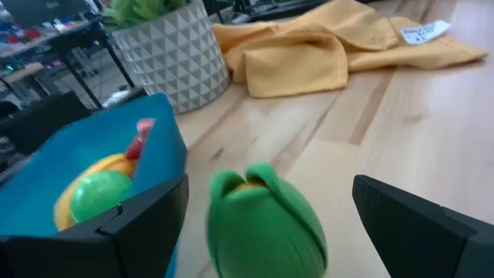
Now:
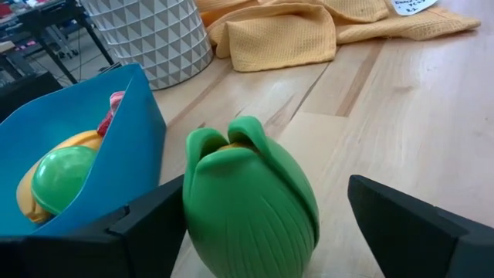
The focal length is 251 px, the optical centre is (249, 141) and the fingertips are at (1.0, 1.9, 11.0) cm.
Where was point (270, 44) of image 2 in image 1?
[285, 71]
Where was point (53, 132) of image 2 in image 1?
[85, 155]
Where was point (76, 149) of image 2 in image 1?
[109, 174]
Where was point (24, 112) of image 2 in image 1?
[61, 137]
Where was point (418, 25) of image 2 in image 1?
[428, 54]
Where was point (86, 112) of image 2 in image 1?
[115, 136]
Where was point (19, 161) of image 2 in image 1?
[56, 182]
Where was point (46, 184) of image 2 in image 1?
[83, 206]
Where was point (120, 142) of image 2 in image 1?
[148, 167]
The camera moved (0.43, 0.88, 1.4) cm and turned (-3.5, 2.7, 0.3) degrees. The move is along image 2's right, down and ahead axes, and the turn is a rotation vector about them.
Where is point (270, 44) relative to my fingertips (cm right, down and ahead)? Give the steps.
In image 1: (285, 71)
Lens distortion: small, but there's too little parallax to triangulate reliably
Estimated depth ~ 30.9 cm
Right of the camera = (x - centre x) * depth / focal length = (270 - 249) * 30.9 / 251 = 2.6 cm
Down from the camera = (y - centre y) * depth / focal length = (44 - 141) * 30.9 / 251 = -11.9 cm
From the fingertips = (right, down, depth) - fingertips = (2.6, -11.9, 30.9) - (1.0, 1.9, 11.0) = (1.6, -13.8, 19.9) cm
Between the fingers? no
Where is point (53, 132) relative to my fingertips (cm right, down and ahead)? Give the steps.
In image 1: (85, 155)
Lens distortion: small
With the camera's turn undone = (85, 155) rotated by (3.5, -2.7, -0.3) degrees = (68, 141)
Parallax in x = 68 - 53 = 15 px
Pixels from centre = 68 - 249 = -181 px
Depth = (focal length * move right - pixels from centre * move ahead) / parallax = (251 * 0.43 - (-181) * 1.4) / 15 = (107.93 - (-253.4)) / 15 = 361.33 / 15 = 24.1 cm
Right of the camera ~ -19.1 cm
Down from the camera ~ -0.9 cm
From the fingertips = (right, down, depth) - fingertips = (-19.1, -0.9, 24.1) - (1.0, 1.9, 11.0) = (-20.1, -2.8, 13.1) cm
Between the fingers? no
